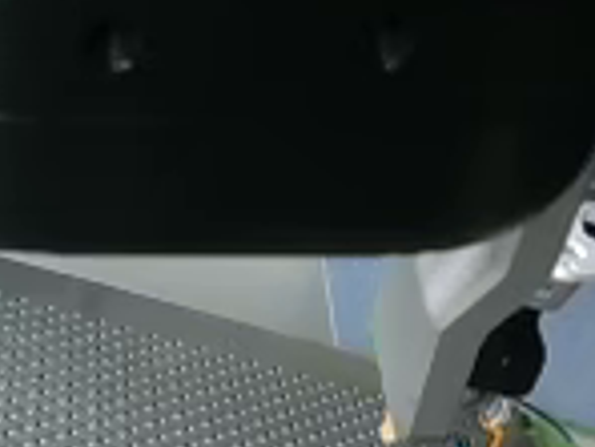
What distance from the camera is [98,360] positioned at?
831 millimetres

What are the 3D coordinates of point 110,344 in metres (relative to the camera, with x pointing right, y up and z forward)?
(-0.131, -0.085, 0.859)

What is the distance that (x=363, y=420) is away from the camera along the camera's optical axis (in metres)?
0.90

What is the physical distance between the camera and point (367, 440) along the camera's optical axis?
874mm

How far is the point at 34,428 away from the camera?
2.369 ft

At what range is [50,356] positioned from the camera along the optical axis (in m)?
0.81

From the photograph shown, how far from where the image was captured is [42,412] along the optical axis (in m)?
0.74

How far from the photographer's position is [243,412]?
0.84 metres

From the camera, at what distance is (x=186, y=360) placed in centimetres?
88.2

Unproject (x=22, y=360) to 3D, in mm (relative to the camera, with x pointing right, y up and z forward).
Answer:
(-181, -89, 791)

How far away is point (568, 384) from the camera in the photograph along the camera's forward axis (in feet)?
3.63
